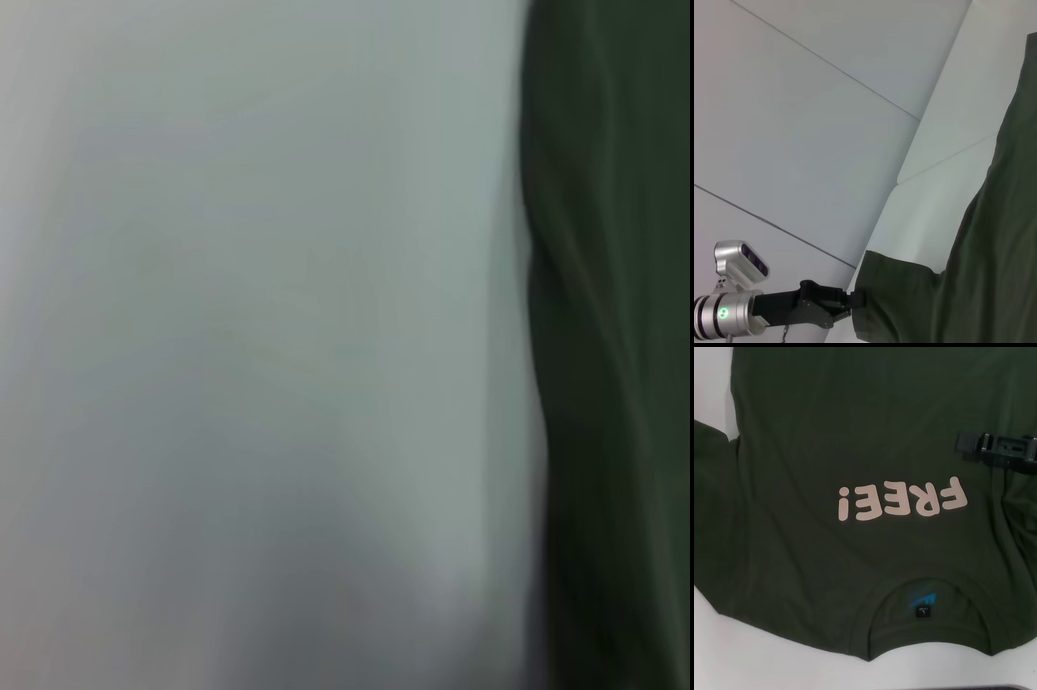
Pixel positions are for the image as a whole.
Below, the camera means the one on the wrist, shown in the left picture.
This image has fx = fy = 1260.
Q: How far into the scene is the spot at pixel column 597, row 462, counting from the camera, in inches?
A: 12.8 in, roughly.
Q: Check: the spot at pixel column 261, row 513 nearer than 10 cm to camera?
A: no
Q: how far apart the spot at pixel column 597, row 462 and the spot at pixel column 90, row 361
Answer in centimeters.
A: roughly 15.2 cm
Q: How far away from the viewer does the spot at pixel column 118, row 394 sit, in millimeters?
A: I'd say 227 mm.
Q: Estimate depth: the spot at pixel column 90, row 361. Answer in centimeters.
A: The camera is 22.4 cm from the spot at pixel column 90, row 361.
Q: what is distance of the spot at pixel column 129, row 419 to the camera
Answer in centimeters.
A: The spot at pixel column 129, row 419 sits about 22.7 cm away.
